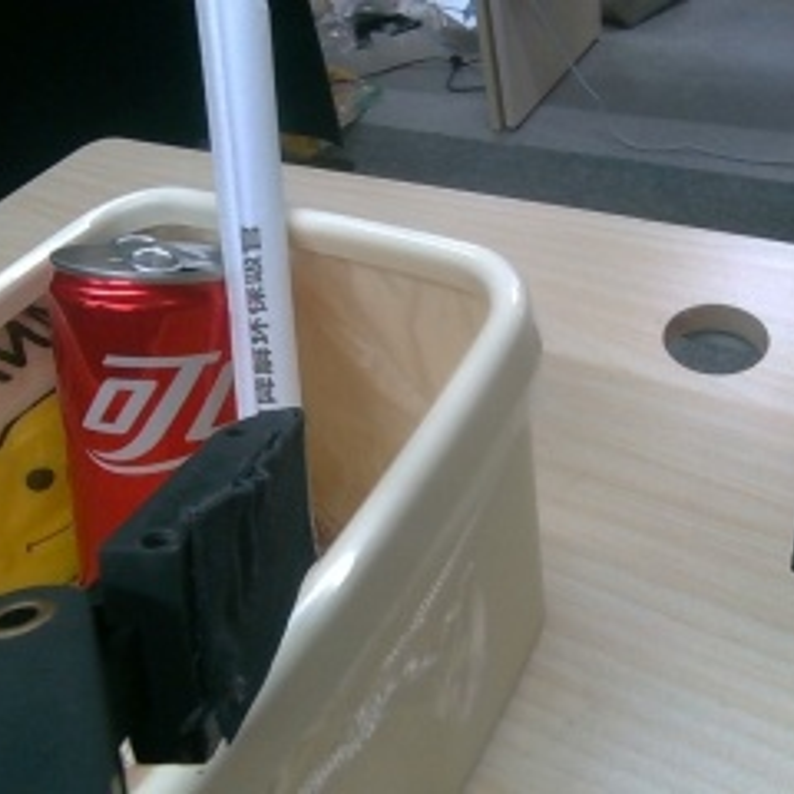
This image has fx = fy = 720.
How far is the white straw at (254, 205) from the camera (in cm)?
19.7
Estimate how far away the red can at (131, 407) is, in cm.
19.3
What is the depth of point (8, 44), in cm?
108.7
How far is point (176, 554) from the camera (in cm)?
6.4
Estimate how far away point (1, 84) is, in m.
1.089
